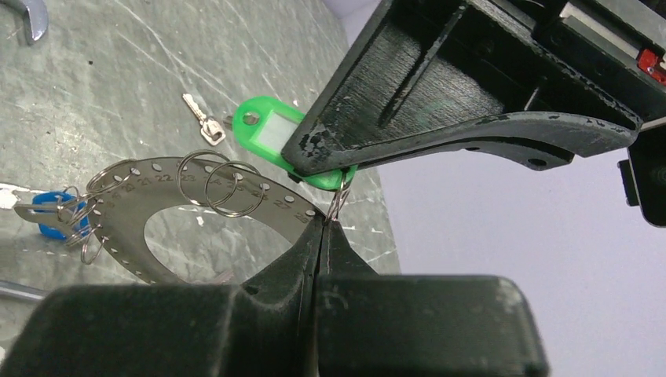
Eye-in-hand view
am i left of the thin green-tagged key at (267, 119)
no
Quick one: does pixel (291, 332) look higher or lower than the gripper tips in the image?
Lower.
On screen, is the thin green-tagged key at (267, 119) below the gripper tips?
No.
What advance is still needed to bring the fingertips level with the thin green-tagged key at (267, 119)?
1.6cm.
